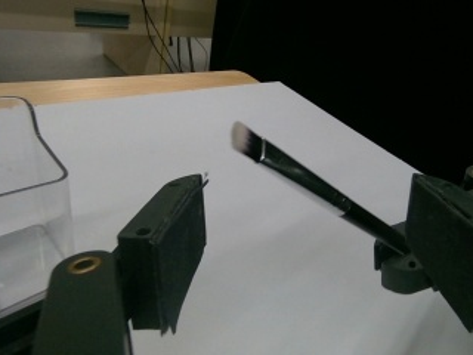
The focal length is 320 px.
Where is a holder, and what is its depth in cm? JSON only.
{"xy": [11, 206], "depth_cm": 14.6}
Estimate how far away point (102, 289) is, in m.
0.06
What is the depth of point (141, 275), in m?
0.07
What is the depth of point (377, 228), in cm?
10.9
